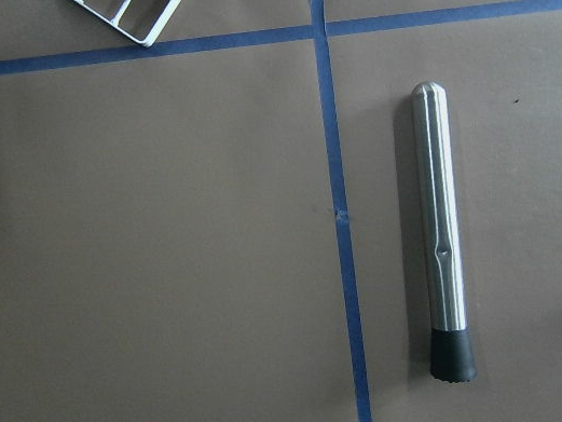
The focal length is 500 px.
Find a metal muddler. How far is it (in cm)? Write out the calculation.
Location: (452, 365)
Endpoints: (422, 84), (454, 381)
Size in the image = √((454 − 422)² + (381 − 84)²) = 299 px
True size ≈ 20.8 cm
Depth = focal length × true size ÷ size in the image = 500 × 20.8 ÷ 299 = 34.8 cm
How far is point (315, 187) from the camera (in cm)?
36.2
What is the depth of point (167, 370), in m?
0.363
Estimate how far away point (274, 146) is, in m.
0.360
